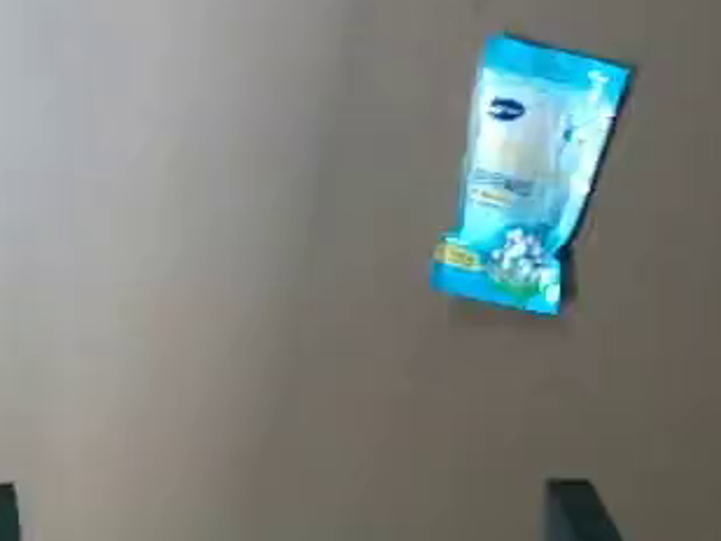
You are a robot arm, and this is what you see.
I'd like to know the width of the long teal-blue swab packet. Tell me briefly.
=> Best guess: 3.4 in.
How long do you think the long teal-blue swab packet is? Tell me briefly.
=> 6.8 in end to end.
